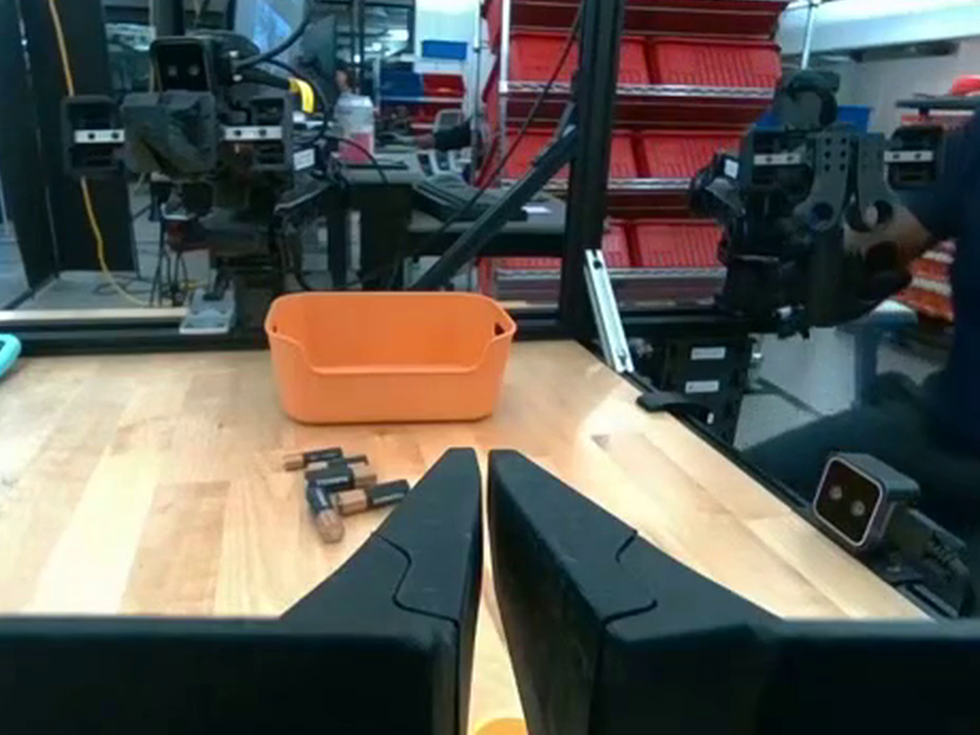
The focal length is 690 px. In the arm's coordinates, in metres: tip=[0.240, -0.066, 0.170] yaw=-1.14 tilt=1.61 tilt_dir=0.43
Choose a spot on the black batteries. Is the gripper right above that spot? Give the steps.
Black batteries: pixel (337, 478)
Spot straight below the gripper: below the picture
Offset right in the picture ~ -0.069 m
Offset up in the picture ~ 0.317 m
Picture right, in the arm's axes = (cos(yaw), sin(yaw)) = (cos(-1.14), sin(-1.14)) = (0.418, -0.909)
Picture up, in the arm's axes = (-sin(yaw), cos(yaw)) = (0.909, 0.418)
Move = offset right * picture right + offset up * picture up = -0.069 * (0.418, -0.909) + 0.317 * (0.909, 0.418) = (0.259, 0.195) m
Target = tip + move = (0.240, -0.066) + (0.259, 0.195) = (0.499, 0.129) m
Distance to move = sqrt(0.259**2 + 0.195**2) = 0.324 m
Lined up (within 0.02 m)? 0.324 >= 0.02, so no
